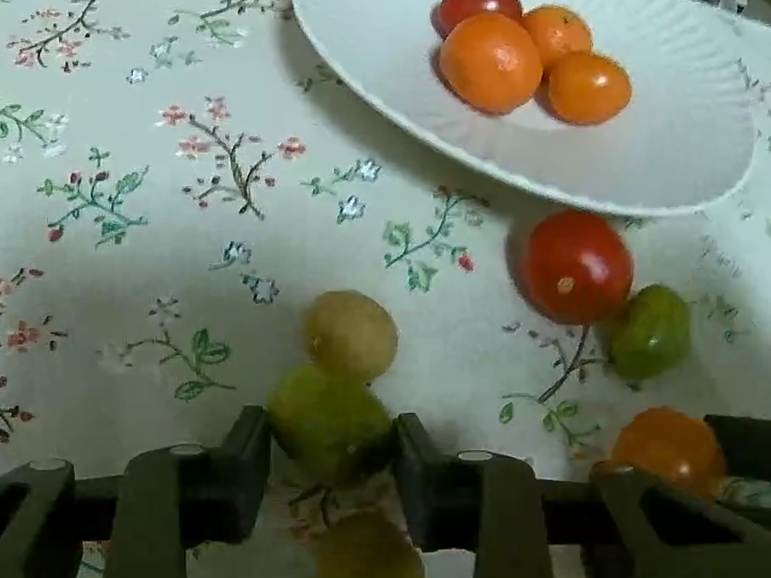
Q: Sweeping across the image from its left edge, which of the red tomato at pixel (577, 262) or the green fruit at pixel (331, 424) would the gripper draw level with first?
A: The green fruit.
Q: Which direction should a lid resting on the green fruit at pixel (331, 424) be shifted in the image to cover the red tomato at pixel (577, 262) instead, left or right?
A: Right.
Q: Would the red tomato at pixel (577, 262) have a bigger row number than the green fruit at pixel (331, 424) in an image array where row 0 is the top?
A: No.
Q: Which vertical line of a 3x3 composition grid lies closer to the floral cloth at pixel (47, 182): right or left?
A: Left.
